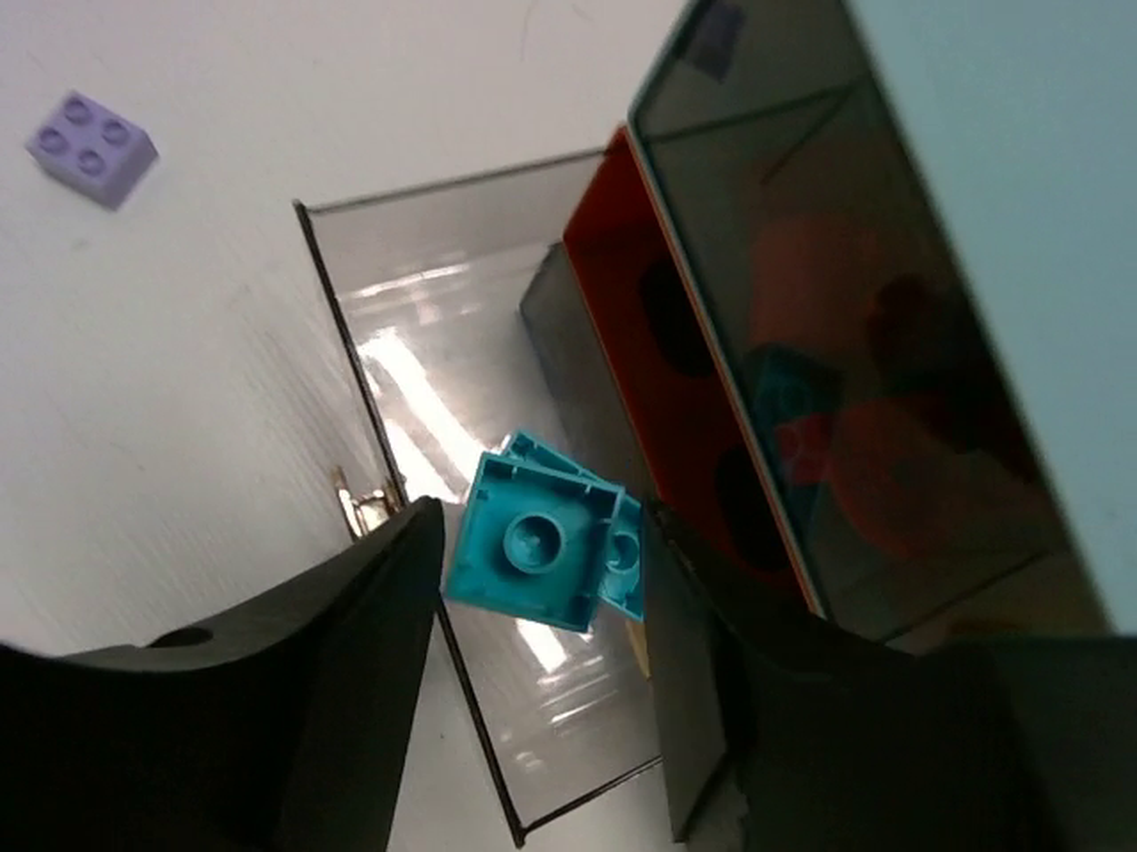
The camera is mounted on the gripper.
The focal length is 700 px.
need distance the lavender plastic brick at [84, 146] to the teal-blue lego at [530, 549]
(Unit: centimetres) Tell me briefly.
Close to 25.0 cm.

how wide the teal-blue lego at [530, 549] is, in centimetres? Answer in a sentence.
It measures about 4.1 cm.

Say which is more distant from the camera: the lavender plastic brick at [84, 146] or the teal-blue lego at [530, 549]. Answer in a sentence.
The lavender plastic brick, it's more distant.

